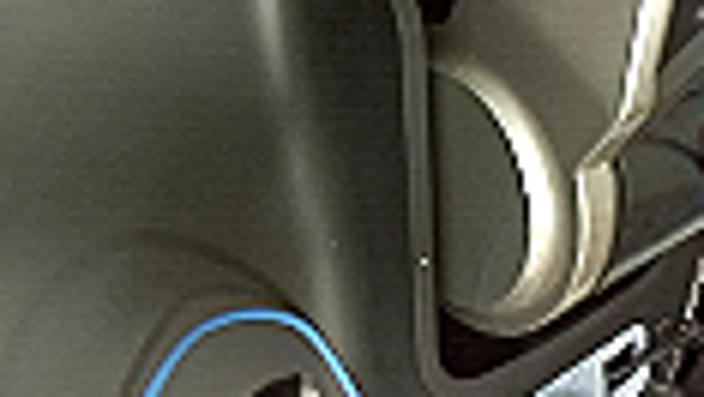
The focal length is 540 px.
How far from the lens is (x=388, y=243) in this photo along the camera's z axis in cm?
21.7

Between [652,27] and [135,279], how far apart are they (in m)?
0.182

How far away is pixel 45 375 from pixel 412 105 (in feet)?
0.499

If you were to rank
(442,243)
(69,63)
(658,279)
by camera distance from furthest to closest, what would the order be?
1. (658,279)
2. (442,243)
3. (69,63)

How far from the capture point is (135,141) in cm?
18.6

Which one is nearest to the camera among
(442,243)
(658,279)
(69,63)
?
(69,63)

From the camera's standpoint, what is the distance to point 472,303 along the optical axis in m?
0.214

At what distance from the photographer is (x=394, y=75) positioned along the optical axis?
0.190m

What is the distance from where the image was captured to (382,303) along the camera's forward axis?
9.05 inches

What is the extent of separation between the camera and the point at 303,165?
21.7 centimetres

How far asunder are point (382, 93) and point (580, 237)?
8.4 cm

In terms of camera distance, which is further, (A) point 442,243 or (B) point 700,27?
(A) point 442,243

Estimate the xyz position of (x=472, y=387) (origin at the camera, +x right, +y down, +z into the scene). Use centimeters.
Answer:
(5.7, 8.9, 25.3)

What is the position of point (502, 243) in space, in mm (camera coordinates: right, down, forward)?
(53, 16, 190)

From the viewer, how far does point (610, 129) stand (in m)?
0.156

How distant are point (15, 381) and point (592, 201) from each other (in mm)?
192

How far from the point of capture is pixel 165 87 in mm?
189

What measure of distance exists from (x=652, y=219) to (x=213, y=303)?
0.545 ft

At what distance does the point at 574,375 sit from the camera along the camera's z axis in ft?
1.101

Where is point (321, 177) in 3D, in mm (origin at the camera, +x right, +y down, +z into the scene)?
(-12, -9, 219)

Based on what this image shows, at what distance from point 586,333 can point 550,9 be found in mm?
246

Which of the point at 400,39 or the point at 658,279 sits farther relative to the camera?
the point at 658,279
